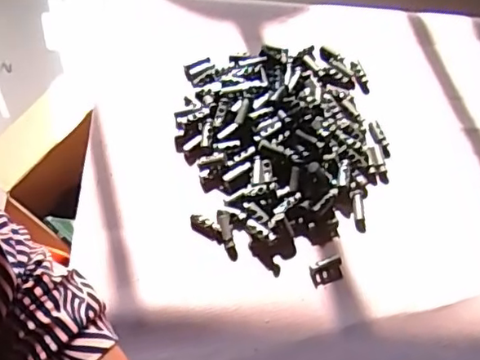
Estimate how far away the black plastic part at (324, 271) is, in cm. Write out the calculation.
Edges: (309, 275), (342, 262)
True span ≈ 2.5 cm
Span in pixels = sqrt((342 - 309)^2 + (275 - 262)^2) = 35 px
Focal length ≈ 580 px
Distance from the camera = focal length * true span / span in pixels = 580 * 2.5 / 35 = 41.4 cm
